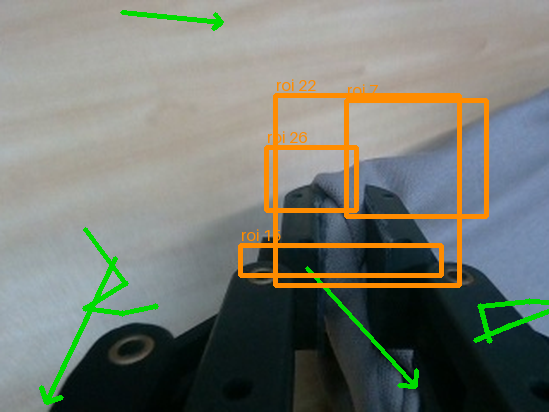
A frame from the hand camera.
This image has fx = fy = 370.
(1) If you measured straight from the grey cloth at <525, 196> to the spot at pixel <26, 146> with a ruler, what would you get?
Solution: It's about 197 millimetres.
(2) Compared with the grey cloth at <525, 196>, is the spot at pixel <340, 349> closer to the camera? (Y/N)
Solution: Y
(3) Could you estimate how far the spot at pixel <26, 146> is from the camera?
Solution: Around 146 millimetres.
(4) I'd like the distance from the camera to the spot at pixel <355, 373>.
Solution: Approximately 85 millimetres.
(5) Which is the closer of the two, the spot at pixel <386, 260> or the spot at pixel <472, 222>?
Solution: The spot at pixel <386, 260> sits closer.
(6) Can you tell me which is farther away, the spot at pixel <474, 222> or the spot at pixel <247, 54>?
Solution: The spot at pixel <247, 54>, I'd say.
